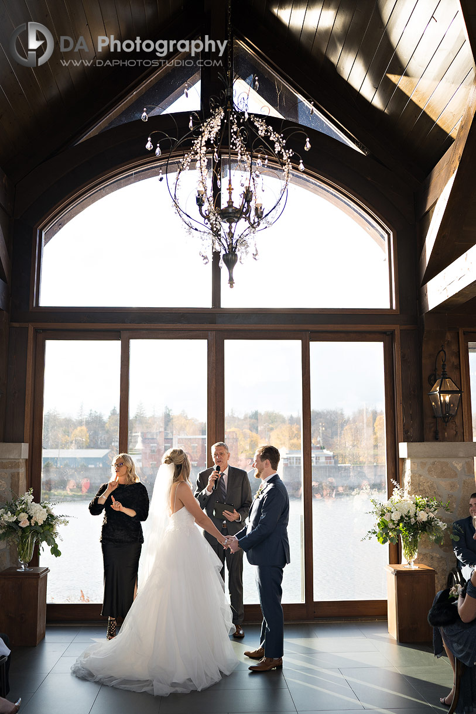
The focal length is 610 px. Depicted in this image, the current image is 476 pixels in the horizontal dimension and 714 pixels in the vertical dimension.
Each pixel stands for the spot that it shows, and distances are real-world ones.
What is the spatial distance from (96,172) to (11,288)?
135 centimetres

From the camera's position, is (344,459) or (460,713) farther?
(344,459)

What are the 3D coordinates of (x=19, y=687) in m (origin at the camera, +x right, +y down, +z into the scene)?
(-1.37, 2.07, 3.82)

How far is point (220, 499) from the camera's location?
501 cm

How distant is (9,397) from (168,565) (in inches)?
92.1

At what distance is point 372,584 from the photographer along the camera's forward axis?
17.8 feet

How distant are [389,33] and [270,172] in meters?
1.63

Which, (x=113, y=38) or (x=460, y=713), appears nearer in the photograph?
(x=460, y=713)

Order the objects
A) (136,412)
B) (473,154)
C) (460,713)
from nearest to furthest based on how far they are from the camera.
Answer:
(460,713) < (473,154) < (136,412)

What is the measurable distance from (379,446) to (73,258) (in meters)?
3.35

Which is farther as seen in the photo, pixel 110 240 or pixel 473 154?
pixel 110 240

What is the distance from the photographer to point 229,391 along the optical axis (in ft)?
18.4

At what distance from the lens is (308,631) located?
5.01 metres

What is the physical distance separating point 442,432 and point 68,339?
138 inches

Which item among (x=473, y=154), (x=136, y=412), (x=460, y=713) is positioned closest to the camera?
(x=460, y=713)

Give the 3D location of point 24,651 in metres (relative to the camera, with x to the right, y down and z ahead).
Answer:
(-1.58, 2.18, 4.52)

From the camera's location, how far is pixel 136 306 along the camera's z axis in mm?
5660

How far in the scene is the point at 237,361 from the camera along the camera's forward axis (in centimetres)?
565

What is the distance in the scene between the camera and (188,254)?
5805mm

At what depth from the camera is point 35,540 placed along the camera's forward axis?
16.1 ft

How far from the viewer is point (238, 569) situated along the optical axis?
5.00 m

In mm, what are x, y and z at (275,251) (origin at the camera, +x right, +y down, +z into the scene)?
(359, -1007, 5848)

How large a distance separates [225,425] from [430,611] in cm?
255
